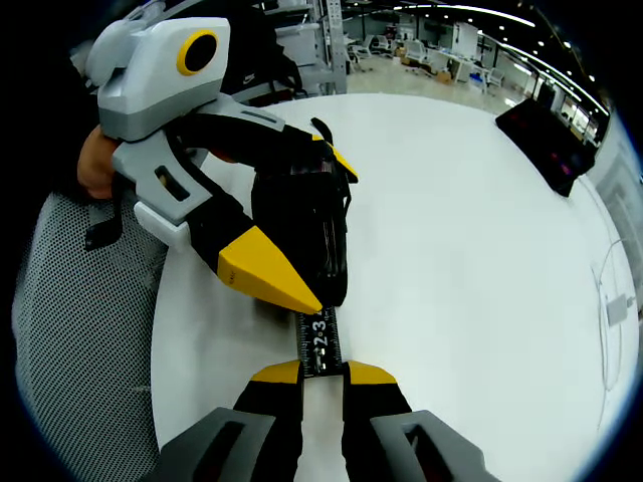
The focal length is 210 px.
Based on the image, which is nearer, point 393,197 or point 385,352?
point 385,352

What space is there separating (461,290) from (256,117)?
0.208m

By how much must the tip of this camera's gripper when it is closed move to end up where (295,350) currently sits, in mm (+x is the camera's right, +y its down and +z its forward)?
(-22, 3, 8)

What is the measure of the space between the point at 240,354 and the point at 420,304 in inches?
5.30

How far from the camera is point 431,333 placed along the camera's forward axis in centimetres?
12.8

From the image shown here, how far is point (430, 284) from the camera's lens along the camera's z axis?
5.72 inches

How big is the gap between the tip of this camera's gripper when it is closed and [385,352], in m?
0.038

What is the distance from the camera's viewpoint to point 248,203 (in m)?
0.213

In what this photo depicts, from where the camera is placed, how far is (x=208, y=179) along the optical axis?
8.9 centimetres

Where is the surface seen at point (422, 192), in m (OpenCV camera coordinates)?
(0.099, -0.063, 0.188)

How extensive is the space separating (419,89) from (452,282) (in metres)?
2.986

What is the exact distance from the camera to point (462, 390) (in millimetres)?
104

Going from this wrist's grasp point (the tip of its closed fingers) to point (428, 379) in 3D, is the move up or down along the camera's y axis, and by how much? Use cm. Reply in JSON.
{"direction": "down", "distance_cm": 2.2}

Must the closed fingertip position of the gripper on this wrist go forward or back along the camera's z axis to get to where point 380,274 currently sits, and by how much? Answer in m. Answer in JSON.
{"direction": "forward", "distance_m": 0.028}

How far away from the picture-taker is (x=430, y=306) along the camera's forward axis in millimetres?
137

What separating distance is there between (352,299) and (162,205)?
12.9 centimetres

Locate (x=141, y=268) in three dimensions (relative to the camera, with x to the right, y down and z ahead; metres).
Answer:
(-0.196, 0.014, 0.168)

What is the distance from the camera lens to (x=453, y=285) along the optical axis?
14.2 cm

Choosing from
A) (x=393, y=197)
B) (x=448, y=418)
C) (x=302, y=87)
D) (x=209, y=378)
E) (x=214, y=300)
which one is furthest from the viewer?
(x=302, y=87)

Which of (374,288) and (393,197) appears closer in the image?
(374,288)

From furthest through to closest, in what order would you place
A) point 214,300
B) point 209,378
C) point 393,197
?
point 393,197, point 214,300, point 209,378

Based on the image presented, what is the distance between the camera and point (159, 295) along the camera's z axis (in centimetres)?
16.2

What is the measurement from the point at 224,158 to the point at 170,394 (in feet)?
0.676

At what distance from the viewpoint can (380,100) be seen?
0.314 metres

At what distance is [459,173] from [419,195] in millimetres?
80

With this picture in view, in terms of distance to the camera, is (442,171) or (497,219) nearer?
(497,219)

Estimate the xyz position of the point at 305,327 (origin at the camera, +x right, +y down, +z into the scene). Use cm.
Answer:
(-0.9, 4.0, 11.4)
